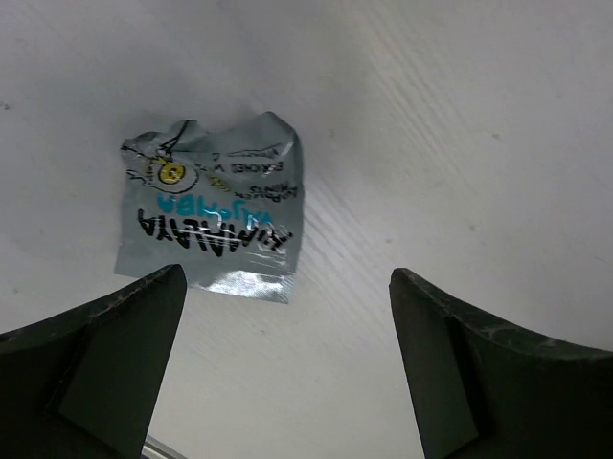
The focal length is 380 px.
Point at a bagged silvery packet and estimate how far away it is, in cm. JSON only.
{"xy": [212, 206], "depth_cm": 17.5}
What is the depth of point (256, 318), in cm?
22.1
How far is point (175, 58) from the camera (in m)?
0.15
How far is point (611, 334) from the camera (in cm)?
22.9
